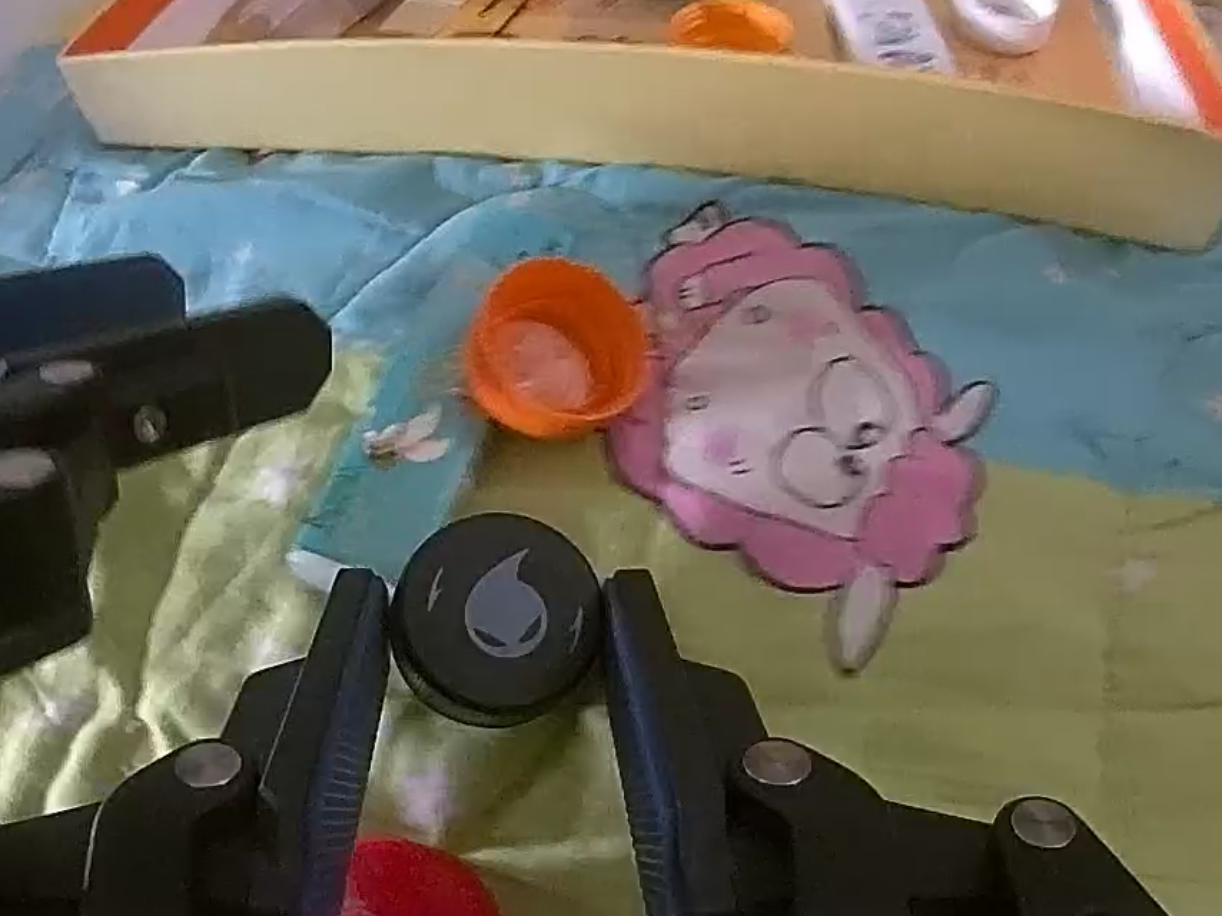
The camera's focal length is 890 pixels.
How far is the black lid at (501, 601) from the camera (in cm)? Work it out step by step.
True size ~ 2.9 cm
Endpoints: (469, 722), (524, 518)
Size in pixels = sqrt((524 - 469)**2 + (722 - 518)**2) = 211 px
Depth = focal length * true size / size in pixels = 890 * 2.9 / 211 = 12.2 cm
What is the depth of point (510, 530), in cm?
12.0
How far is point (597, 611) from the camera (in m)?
0.114
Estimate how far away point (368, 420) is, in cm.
15.0
